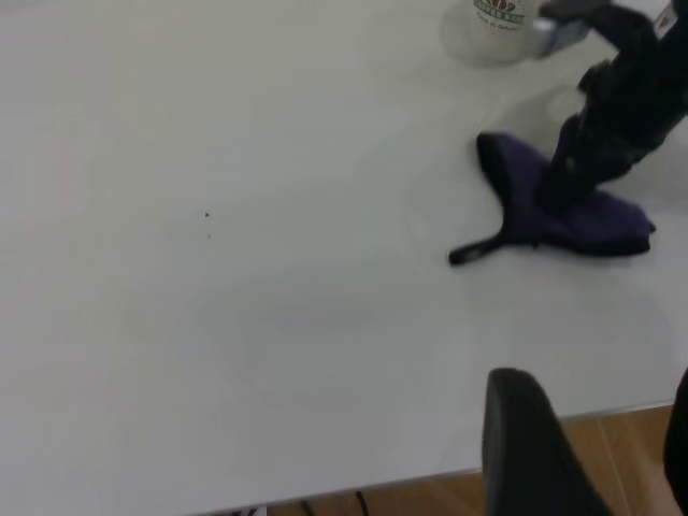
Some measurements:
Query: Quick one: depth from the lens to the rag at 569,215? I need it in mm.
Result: About 528 millimeters.
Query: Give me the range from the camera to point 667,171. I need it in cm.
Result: About 55.9 centimeters.
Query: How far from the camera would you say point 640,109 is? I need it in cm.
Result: About 38.9 centimeters.
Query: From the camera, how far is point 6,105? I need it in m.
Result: About 0.611 meters.
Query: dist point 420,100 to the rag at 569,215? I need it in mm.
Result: About 172 millimeters.
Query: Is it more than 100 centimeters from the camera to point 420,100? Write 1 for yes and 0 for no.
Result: 0
